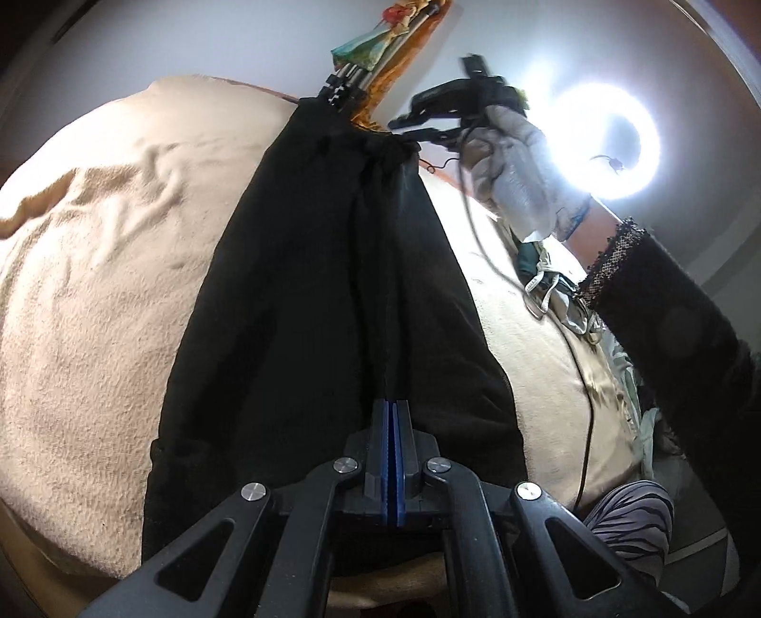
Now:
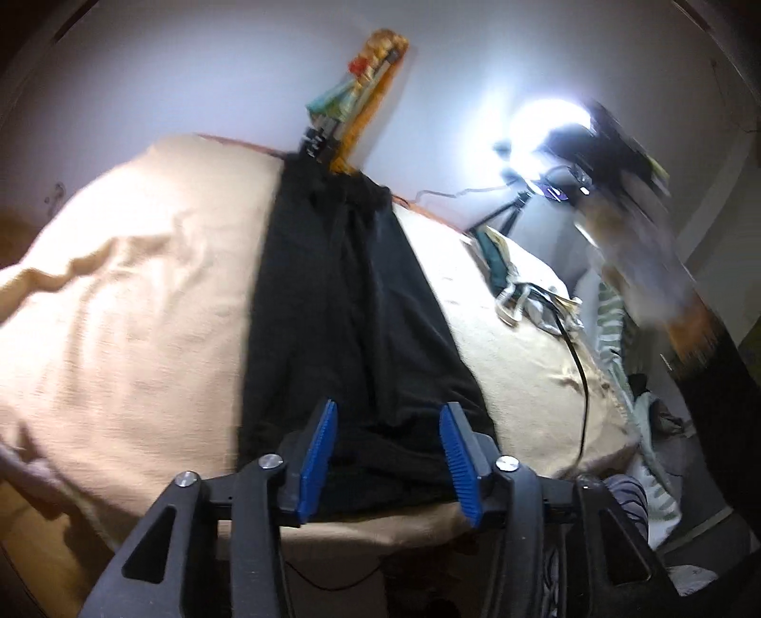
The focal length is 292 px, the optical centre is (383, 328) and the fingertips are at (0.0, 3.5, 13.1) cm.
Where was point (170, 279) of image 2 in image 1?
[125, 219]
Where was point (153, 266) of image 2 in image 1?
[109, 204]
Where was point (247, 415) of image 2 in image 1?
[166, 421]
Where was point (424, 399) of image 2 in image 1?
[443, 404]
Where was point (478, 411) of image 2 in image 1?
[510, 424]
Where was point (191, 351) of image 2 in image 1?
[125, 315]
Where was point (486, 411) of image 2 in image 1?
[516, 423]
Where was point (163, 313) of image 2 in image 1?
[105, 262]
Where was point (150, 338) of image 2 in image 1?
[80, 294]
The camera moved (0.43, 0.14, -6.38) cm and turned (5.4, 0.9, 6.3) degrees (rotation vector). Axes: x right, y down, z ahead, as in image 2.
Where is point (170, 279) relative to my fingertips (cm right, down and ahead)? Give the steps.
Match in image 1: (125, 219)
Lens distortion: too large to triangulate
Depth by eye ≈ 17.6 cm
Right of the camera ≈ -16.1 cm
Down from the camera ≈ -3.7 cm
Offset = (right, down, depth) - fingertips = (-16.1, -3.7, 17.6) - (0.0, 3.5, 13.1) = (-16.1, -7.2, 4.5) cm
Between the fingers? no
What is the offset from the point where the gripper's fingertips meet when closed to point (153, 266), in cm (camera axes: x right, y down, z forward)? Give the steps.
Match in image 1: (109, 204)
Lens distortion: too large to triangulate
Depth by eye ≈ 17.2 cm
Right of the camera ≈ -17.9 cm
Down from the camera ≈ -4.8 cm
Offset = (right, down, depth) - fingertips = (-17.9, -4.8, 17.2) - (0.0, 3.5, 13.1) = (-17.9, -8.3, 4.1) cm
Between the fingers? no
